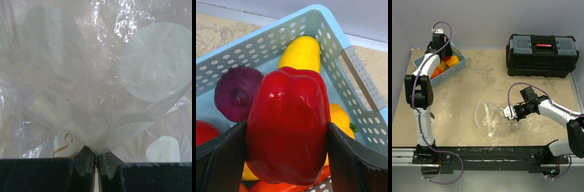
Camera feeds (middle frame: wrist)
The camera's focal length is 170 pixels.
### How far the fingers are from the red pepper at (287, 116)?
Roughly 4.4 centimetres

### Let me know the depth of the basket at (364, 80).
Roughly 19.4 centimetres

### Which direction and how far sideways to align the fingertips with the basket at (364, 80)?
8.4 centimetres right

